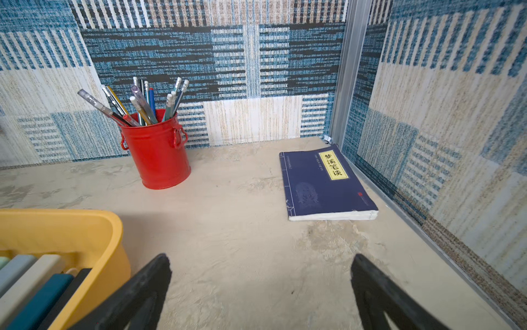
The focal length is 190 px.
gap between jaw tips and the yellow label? Approx. 0.292 meters.
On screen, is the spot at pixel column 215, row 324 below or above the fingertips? Below.
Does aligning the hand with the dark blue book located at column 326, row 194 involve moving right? Yes.
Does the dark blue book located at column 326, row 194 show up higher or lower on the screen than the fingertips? Higher.
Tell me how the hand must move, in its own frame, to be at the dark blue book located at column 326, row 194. Right: 0.107 meters, down: 0.091 meters, forward: 0.191 meters.
